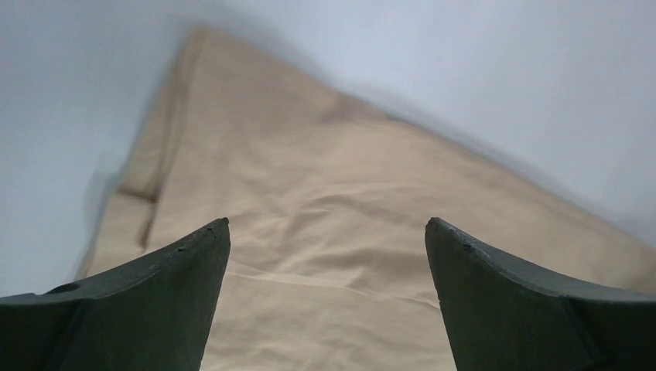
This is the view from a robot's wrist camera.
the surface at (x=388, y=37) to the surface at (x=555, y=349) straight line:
0.21m.
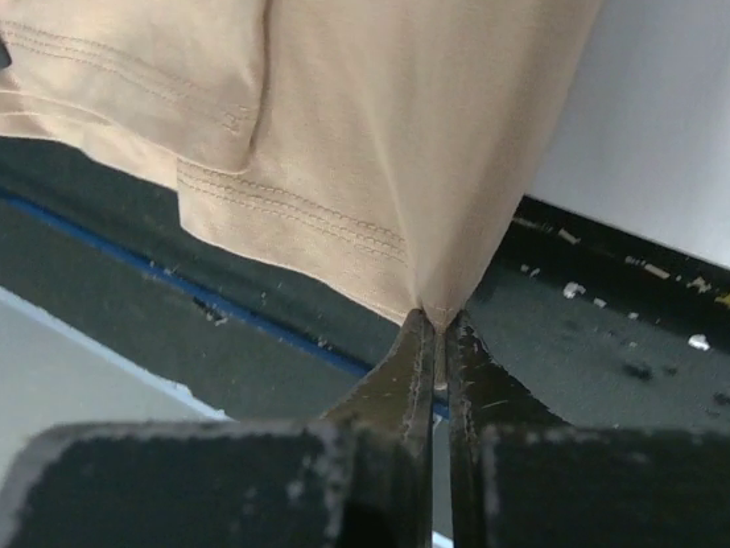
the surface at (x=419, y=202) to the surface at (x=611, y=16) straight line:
0.06m.
